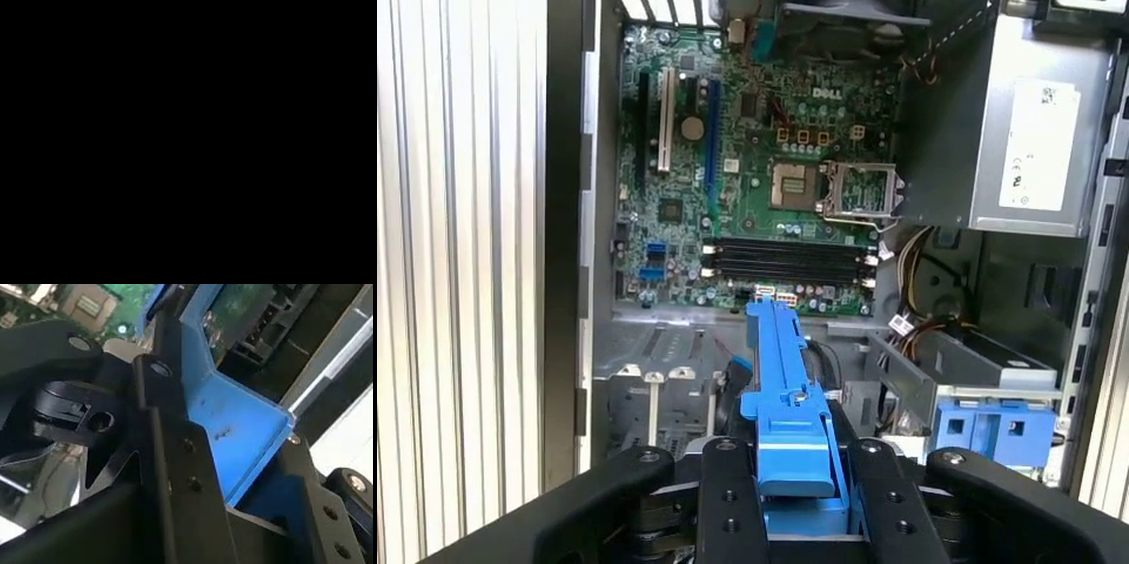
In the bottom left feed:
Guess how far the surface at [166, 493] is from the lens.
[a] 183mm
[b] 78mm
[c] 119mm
[b] 78mm
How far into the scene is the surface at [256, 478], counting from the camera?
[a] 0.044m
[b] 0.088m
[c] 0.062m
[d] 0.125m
[d] 0.125m
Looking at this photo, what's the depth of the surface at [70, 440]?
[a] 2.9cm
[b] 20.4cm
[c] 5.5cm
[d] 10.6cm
[d] 10.6cm
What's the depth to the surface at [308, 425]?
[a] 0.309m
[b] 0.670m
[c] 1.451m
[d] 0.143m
[a] 0.309m
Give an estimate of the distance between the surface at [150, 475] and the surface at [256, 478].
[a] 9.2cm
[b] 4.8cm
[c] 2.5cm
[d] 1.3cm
[b] 4.8cm
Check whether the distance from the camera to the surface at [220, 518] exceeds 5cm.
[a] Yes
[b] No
[a] Yes
